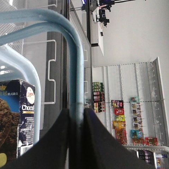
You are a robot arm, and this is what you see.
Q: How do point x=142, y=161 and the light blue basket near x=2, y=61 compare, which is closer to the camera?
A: point x=142, y=161
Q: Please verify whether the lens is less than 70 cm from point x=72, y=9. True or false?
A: False
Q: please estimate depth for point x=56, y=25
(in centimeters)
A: The depth is 13.1 cm.
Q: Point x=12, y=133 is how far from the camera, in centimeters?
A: Roughly 20.8 cm from the viewpoint.
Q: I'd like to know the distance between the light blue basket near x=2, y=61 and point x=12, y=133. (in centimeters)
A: The distance is about 9.2 cm.
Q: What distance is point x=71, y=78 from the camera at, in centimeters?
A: 11.7 cm from the camera.
